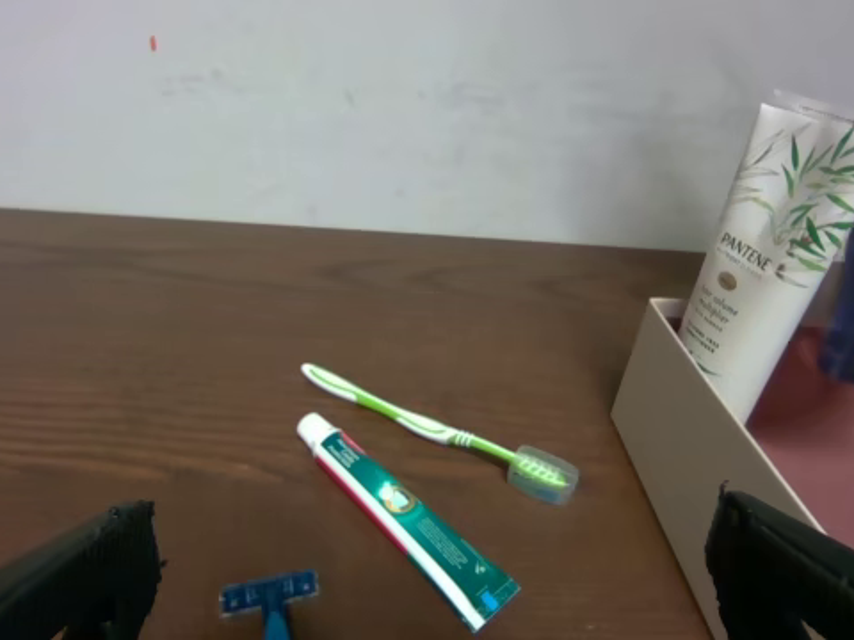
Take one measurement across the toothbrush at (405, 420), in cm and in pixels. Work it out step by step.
True size ~ 17.6 cm
Edges: (315, 384), (573, 487)
Size in the image = sqrt((573 - 315)**2 + (487 - 384)**2) = 278 px
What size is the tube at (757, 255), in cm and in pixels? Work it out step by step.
True size ~ 13.0 cm
Edges: (698, 363), (839, 109)
Size in the image = sqrt((839 - 698)**2 + (363 - 109)**2) = 291 px
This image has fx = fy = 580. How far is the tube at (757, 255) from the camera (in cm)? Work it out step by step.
Distance = focal length * true size / size in the image = 580 * 13.0 / 291 = 25.9 cm
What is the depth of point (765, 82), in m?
0.548
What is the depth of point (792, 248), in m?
0.257
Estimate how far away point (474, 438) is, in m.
0.343
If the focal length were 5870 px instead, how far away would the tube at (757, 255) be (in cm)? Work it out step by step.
Distance = focal length * true size / size in the image = 5870 * 13.0 / 291 = 262.2 cm
